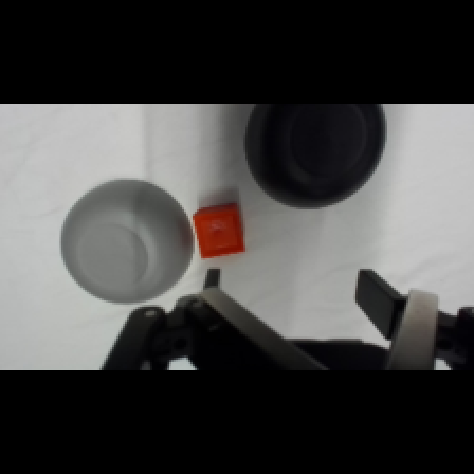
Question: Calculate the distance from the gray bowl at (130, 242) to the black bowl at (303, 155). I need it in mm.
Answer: 218 mm

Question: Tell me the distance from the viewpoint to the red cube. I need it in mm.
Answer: 308 mm

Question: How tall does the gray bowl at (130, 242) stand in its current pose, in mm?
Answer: 66 mm

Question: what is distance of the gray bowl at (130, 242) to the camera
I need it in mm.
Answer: 295 mm

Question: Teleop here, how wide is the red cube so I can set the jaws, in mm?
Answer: 53 mm

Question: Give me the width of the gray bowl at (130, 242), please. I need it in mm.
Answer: 154 mm

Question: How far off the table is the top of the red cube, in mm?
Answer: 50 mm

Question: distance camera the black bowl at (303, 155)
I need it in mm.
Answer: 278 mm

